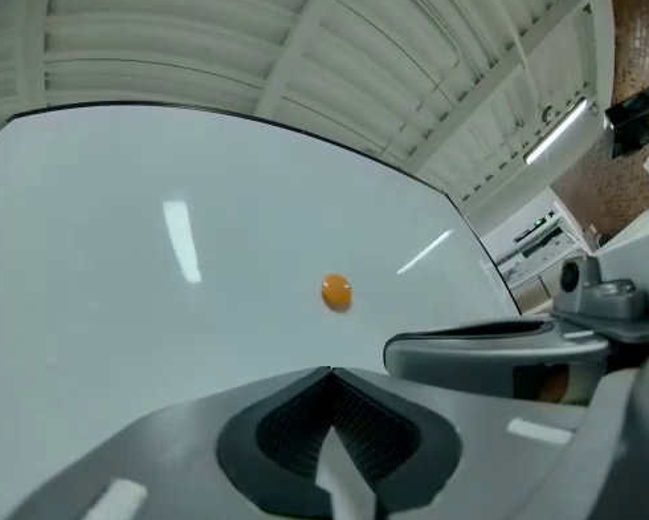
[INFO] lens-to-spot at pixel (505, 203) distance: 101 inches
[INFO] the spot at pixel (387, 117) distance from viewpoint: 57 inches
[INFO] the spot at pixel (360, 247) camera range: 9 inches
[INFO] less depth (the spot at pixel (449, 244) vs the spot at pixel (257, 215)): the spot at pixel (257, 215)
